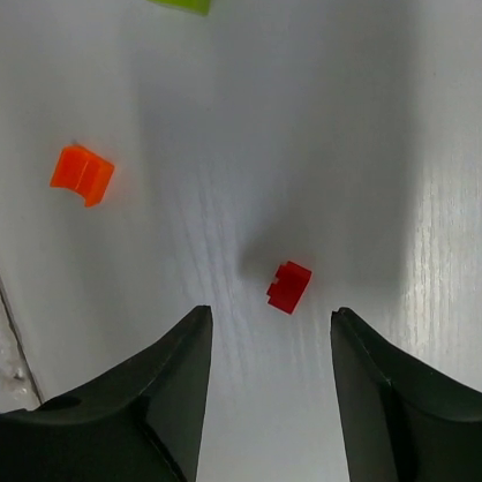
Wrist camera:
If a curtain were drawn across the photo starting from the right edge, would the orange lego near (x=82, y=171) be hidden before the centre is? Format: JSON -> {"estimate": "no"}
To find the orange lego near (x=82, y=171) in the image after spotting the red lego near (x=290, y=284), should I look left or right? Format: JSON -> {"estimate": "left"}
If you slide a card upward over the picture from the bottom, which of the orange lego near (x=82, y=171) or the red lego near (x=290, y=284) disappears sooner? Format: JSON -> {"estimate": "the red lego"}
